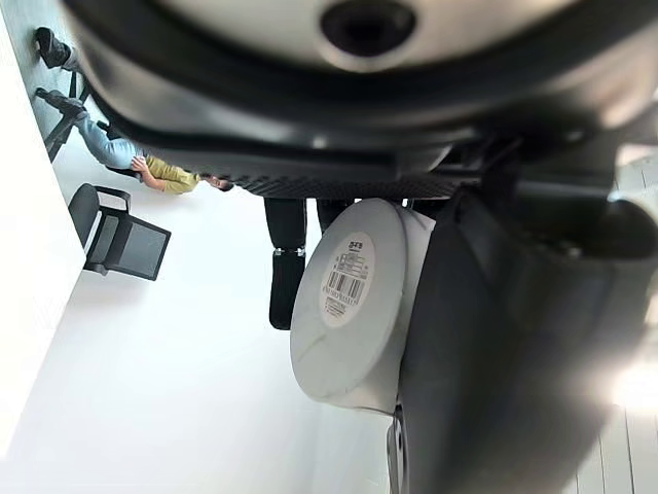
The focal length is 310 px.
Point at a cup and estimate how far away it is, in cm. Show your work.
Position in the image: (355, 297)
Edge pixels: (334, 403), (378, 198)
Span in the image = √((378 − 334)² + (403 − 198)²) = 210 px
Actual span ≈ 5.6 cm
Depth = focal length × actual span ÷ span in the image = 310 × 5.6 ÷ 210 = 8.3 cm
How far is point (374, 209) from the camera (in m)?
0.09
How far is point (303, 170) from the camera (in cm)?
5.7
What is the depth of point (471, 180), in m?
0.06
